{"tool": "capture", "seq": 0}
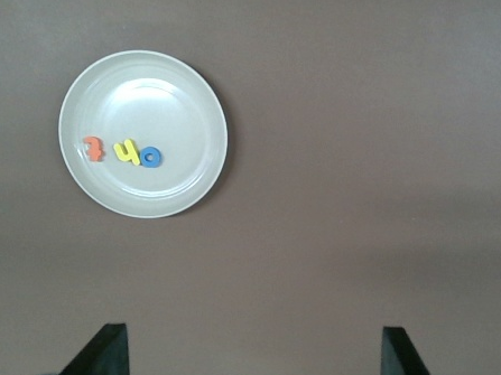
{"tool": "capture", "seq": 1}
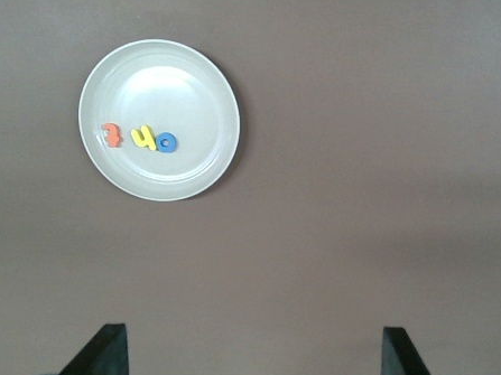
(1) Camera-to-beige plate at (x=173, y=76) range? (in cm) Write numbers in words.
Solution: fifty-five centimetres
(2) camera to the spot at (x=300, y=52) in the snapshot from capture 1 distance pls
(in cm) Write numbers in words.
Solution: fifty-three centimetres
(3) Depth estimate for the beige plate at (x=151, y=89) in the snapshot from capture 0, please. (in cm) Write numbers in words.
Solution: fifty-three centimetres
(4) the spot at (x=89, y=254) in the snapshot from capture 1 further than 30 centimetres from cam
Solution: yes
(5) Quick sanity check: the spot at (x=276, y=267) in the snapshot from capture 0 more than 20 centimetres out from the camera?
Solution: yes
